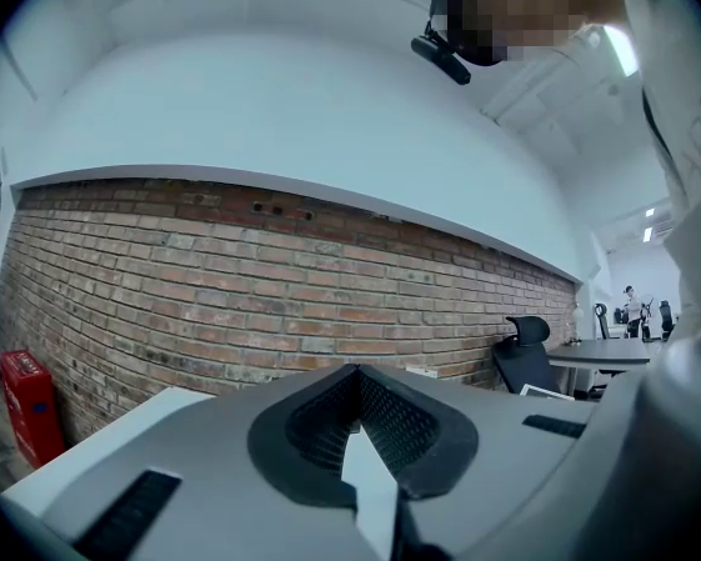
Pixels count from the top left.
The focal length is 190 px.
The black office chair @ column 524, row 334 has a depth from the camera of 700 mm.
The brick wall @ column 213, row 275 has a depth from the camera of 596 mm.
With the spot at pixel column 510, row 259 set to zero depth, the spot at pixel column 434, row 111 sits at -174 mm.
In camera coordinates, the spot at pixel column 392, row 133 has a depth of 744 mm.
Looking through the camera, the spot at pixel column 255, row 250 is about 649 mm away.
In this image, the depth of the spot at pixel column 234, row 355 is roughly 575 mm.
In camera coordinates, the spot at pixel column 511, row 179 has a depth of 1053 mm.
